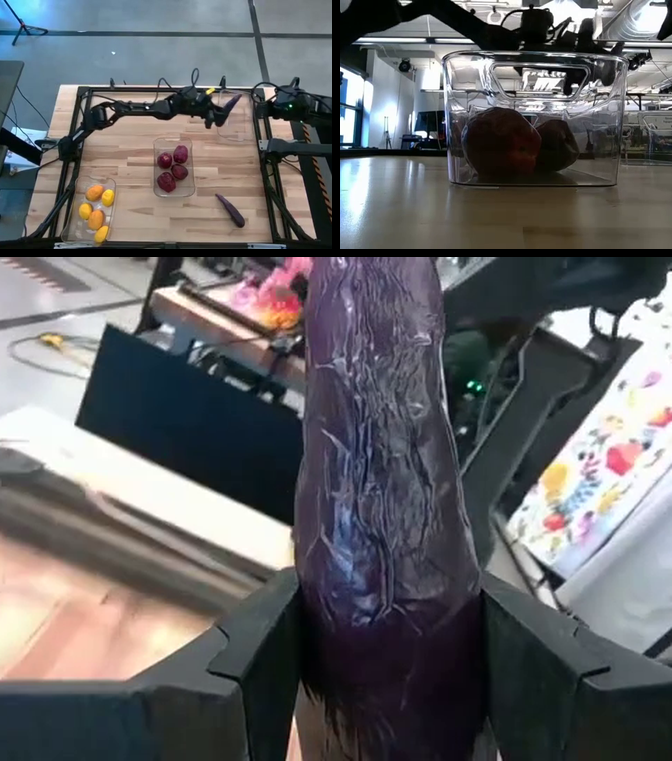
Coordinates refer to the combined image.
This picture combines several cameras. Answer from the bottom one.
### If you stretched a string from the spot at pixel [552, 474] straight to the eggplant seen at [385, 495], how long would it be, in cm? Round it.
Around 375 cm.

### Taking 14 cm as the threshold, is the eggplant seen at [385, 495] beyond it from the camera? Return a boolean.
False

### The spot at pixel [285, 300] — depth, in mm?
Around 1620 mm.

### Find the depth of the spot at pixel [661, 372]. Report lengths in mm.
Around 3003 mm.

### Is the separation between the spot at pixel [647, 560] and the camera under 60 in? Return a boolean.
False

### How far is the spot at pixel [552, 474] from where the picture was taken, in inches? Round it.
Around 135 in.

